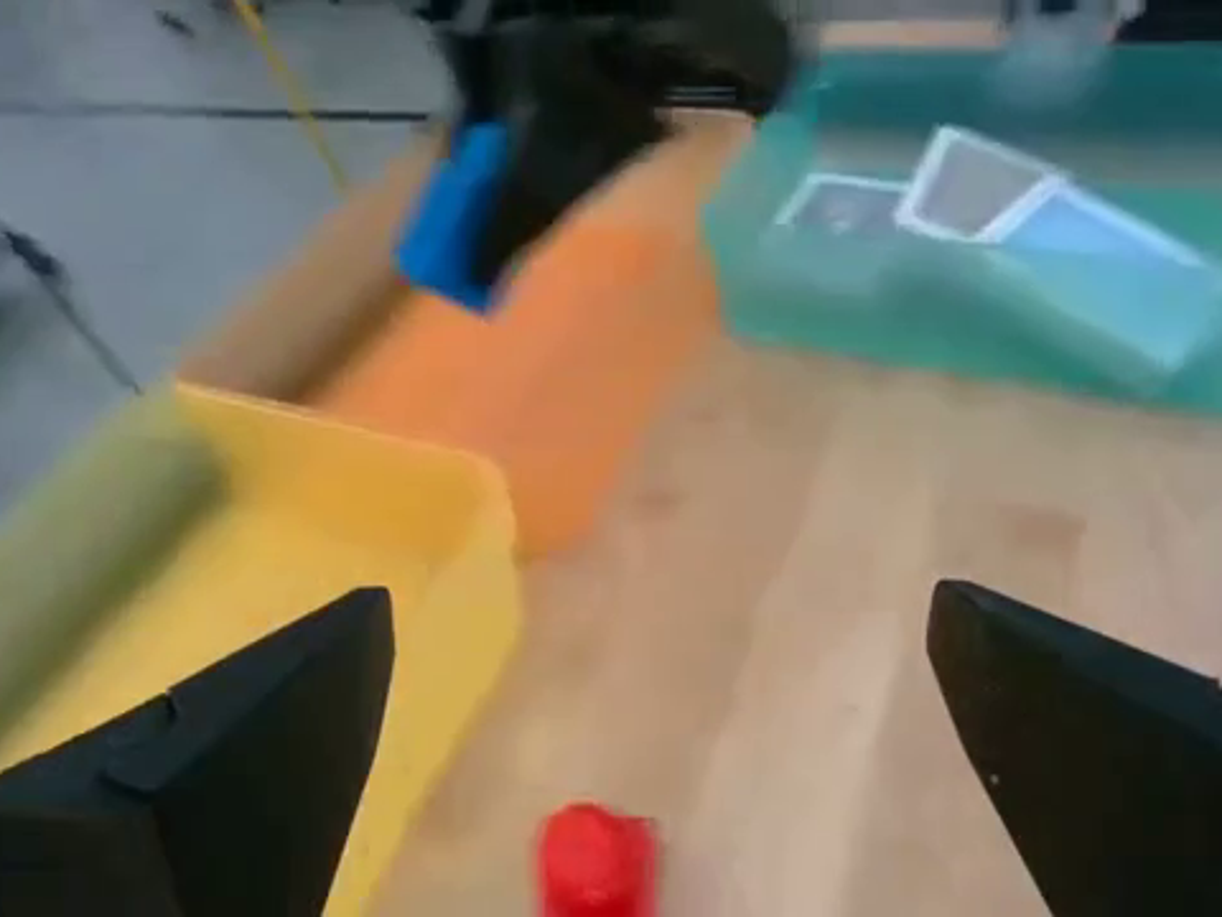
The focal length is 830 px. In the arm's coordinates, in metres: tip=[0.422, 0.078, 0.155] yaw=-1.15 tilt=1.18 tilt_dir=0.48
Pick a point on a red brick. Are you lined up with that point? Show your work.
Red brick: pixel (594, 854)
Spot straight below the gripper: below the picture
Gap right in the picture ≈ -0.023 m
Gap up in the picture ≈ 0.013 m
Picture right, in the arm's axes = (cos(yaw), sin(yaw)) = (cos(-1.15), sin(-1.15)) = (0.408, -0.913)
Picture up, in the arm's axes = (-sin(yaw), cos(yaw)) = (0.913, 0.408)
Move = gap right · picture right + gap up · picture up = -0.023 · (0.408, -0.913) + 0.013 · (0.913, 0.408) = (0.002, 0.026) m
Goal = tip + move = (0.422, 0.078) + (0.002, 0.026) = (0.424, 0.104) m
Distance to move = √(0.002² + 0.026²) = 0.026 m
Lined up (within 0.02 m)? 0.026 ≥ 0.02, so no
